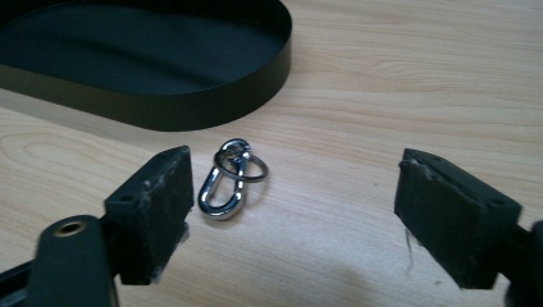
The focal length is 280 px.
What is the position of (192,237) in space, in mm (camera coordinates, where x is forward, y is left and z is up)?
(131, 37, -40)

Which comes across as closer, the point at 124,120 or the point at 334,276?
the point at 334,276

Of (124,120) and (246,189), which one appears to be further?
(124,120)

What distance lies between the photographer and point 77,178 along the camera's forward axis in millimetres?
156

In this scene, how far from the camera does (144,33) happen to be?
25.3cm

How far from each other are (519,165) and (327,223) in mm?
114

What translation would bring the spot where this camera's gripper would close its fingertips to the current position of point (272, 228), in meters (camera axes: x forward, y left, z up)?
(0.020, 0.008, -0.029)

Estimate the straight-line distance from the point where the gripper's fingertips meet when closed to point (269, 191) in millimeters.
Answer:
37

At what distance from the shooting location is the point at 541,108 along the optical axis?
0.179 meters

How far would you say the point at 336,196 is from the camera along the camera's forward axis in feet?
0.468

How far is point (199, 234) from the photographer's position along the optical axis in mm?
132

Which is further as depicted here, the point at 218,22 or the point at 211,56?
the point at 218,22

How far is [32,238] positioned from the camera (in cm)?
13.5

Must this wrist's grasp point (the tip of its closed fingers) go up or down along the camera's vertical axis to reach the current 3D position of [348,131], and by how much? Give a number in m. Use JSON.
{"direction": "up", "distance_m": 0.020}

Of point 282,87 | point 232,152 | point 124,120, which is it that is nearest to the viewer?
point 232,152

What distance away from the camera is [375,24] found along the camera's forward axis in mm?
255

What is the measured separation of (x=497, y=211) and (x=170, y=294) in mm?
117

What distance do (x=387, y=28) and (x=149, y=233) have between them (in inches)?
10.32

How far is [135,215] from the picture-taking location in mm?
64

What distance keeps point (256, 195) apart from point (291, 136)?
45 millimetres

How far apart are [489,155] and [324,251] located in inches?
4.45

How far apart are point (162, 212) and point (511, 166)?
0.585ft

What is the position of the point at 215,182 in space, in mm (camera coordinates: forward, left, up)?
(147, 29, -15)

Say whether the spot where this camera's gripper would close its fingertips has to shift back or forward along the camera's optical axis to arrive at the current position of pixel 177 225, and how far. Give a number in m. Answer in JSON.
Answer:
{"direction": "back", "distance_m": 0.029}

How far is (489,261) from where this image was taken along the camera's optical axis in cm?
6.5

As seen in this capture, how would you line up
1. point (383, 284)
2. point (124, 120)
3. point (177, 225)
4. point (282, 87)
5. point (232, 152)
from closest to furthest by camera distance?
point (177, 225) → point (383, 284) → point (232, 152) → point (124, 120) → point (282, 87)

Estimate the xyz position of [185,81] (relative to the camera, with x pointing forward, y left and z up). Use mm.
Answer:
(205, 63, 53)
